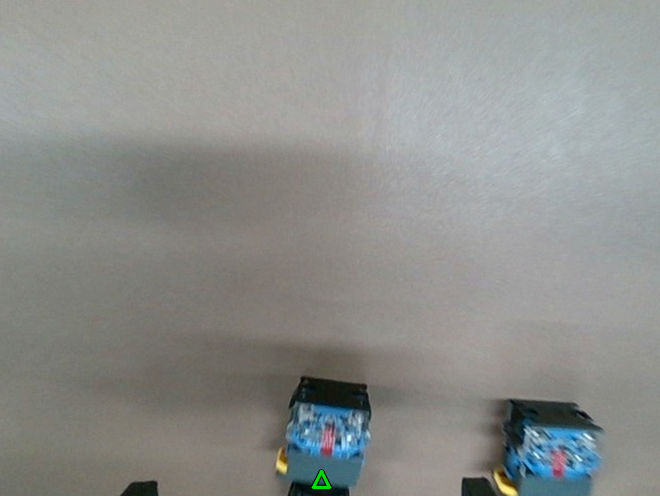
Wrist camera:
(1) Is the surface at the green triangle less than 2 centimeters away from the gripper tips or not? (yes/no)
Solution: no
